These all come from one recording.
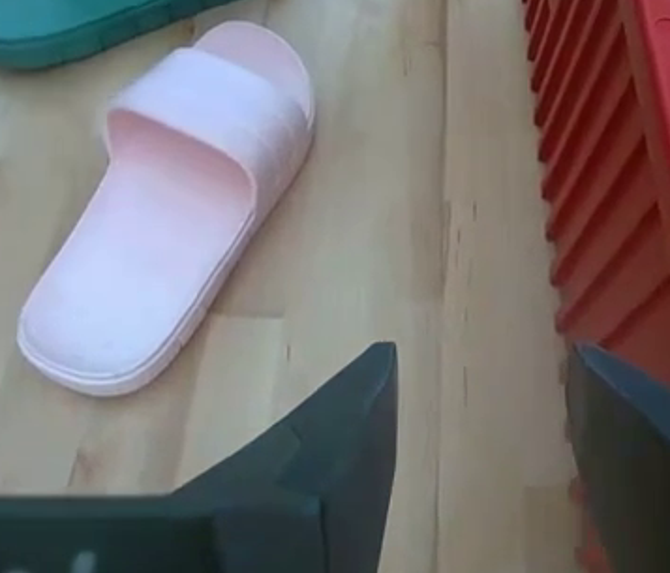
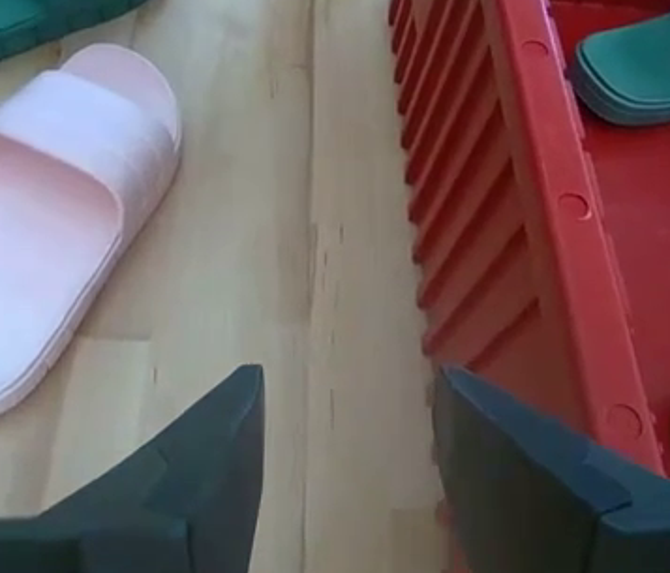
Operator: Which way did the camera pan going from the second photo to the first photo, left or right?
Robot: left
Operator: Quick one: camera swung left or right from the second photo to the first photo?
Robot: left
